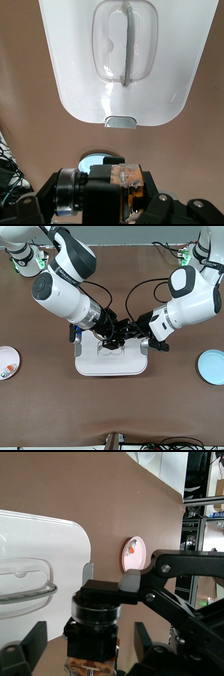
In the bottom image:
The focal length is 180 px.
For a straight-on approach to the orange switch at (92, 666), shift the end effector 0.2 cm right and 2.2 cm down.
